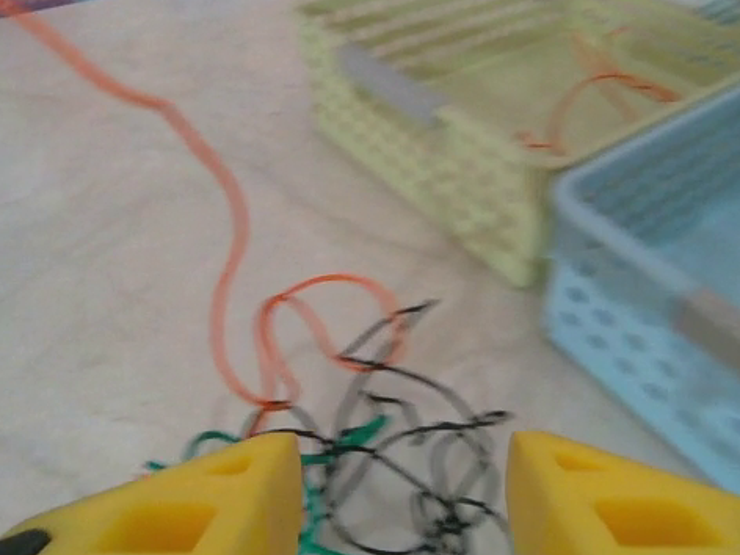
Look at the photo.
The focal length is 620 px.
1. What direction, left or right, puts the gripper in line with the yellow basket near (x=452, y=61)?
Should be right.
2. How far should I advance the hand so its fingertips are level with the blue basket near (x=726, y=278)? In m, please.
It's 0.201 m.
3. does the gripper need to shift right to line up with the blue basket near (x=726, y=278)
yep
4. What is the forward (approach-axis) distance from the jaw tips to the yellow basket near (x=452, y=61)? In m, please.
0.407 m ahead.
